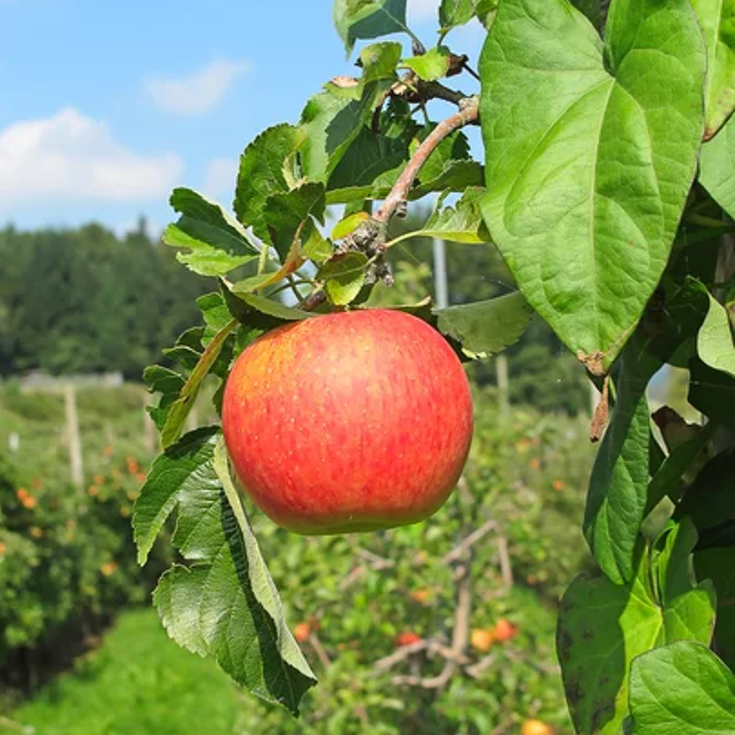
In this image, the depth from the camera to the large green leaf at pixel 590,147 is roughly 48.5 cm.
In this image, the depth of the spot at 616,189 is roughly 47.6 cm.
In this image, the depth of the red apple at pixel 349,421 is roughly 53.5 cm.
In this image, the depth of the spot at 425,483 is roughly 55.0 cm.
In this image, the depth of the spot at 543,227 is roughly 48.1 cm.
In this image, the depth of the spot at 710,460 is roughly 61.9 cm.
